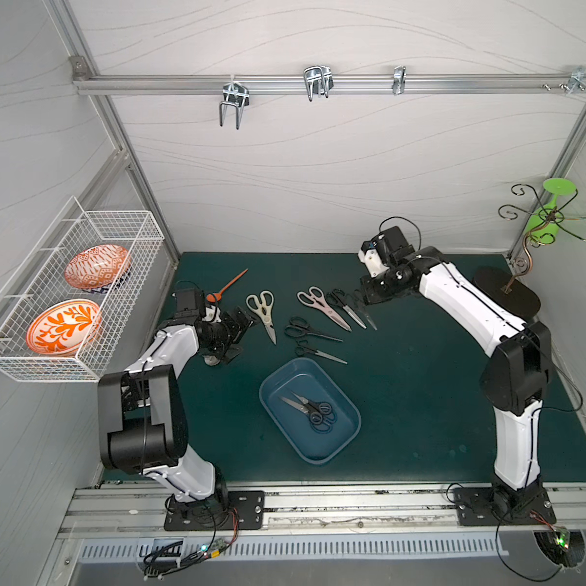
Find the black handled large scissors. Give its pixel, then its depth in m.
(315, 411), 0.873 m
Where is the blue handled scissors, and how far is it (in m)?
(327, 423), 0.861 m
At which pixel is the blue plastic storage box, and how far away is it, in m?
(303, 377), 0.942 m
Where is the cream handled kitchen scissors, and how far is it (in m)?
(262, 303), 1.095 m
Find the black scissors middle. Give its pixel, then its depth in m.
(298, 327), 1.046 m
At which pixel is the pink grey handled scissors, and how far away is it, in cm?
(314, 297), 111.7 cm
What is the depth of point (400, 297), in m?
0.781
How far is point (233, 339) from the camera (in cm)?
83.5
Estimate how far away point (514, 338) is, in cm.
53.9
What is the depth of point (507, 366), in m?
0.508
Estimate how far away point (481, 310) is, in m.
0.574
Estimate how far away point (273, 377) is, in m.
0.885
